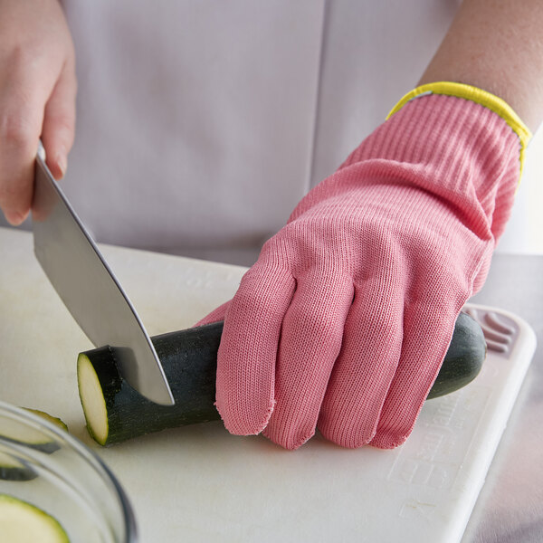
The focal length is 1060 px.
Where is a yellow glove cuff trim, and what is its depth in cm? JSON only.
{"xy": [475, 98], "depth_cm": 57.3}
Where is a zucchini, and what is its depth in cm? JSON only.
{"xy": [200, 382], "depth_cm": 45.8}
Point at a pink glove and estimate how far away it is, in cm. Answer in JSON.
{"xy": [367, 281], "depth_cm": 46.7}
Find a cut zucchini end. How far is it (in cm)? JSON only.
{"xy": [92, 400], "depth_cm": 45.5}
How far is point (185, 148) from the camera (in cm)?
68.0
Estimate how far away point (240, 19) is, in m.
0.650
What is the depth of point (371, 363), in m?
0.444
